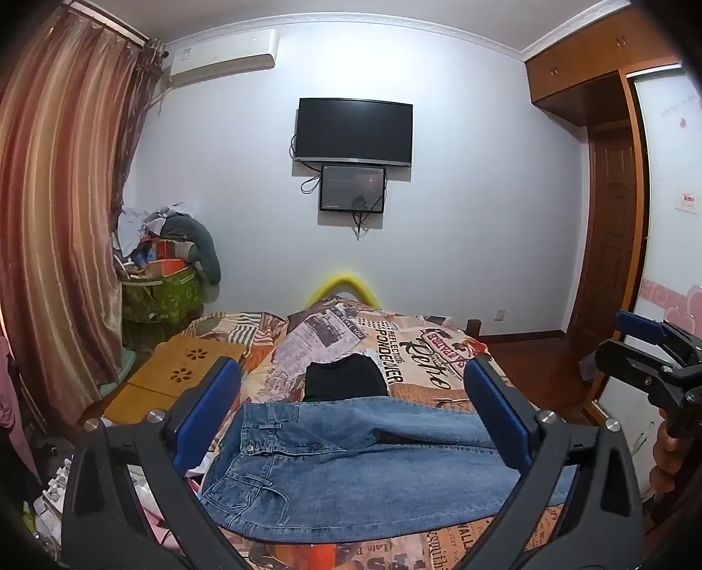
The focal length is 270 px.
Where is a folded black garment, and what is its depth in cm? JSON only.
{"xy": [345, 379], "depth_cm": 68.9}
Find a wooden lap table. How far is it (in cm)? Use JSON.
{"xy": [176, 373], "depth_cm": 70.7}
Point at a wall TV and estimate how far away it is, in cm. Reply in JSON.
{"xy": [353, 130], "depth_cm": 147.6}
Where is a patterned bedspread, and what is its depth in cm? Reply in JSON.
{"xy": [421, 351], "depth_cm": 85.8}
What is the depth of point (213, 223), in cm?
166.9
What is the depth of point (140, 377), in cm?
63.3
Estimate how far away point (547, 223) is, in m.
1.747
